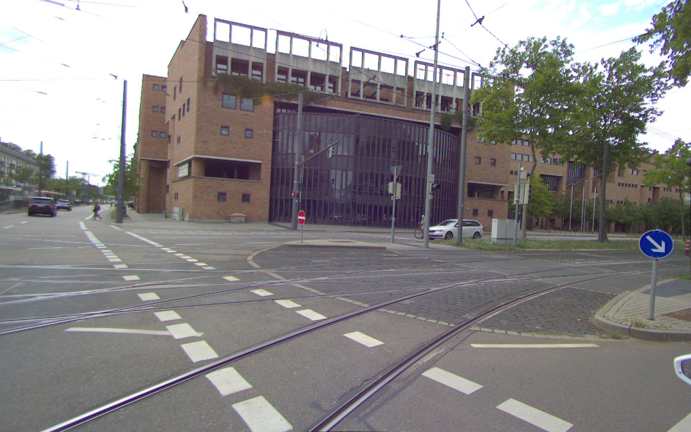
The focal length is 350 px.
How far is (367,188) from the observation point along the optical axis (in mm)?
38651

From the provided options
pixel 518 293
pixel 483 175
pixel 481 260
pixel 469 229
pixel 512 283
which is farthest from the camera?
pixel 483 175

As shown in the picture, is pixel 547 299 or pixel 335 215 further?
pixel 335 215

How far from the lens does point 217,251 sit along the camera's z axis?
39.7 feet

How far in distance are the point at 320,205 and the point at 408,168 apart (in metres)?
11.0

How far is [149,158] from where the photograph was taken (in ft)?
186

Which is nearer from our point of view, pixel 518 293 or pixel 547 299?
pixel 547 299

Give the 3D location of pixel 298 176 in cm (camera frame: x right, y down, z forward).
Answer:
(-436, -361, 3132)

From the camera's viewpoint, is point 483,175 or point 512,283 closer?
point 512,283

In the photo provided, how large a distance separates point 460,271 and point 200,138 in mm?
33060

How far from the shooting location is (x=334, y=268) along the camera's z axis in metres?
9.65

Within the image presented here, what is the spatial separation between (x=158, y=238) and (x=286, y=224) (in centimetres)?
2007

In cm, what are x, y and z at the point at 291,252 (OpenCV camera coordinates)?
(-206, 117, 1290)

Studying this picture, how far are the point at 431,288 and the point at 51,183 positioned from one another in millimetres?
80775

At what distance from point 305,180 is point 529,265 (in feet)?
94.4

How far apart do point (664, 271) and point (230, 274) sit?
46.9 ft

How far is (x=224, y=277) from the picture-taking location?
26.0 ft

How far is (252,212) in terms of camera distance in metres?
37.9

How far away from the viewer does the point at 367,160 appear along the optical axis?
127ft

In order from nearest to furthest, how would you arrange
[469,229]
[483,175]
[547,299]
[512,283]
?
[547,299], [512,283], [469,229], [483,175]

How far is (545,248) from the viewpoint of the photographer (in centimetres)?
1944

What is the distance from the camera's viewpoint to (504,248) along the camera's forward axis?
18368 millimetres

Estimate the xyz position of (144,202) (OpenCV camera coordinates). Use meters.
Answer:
(-32.73, -2.51, 57.08)
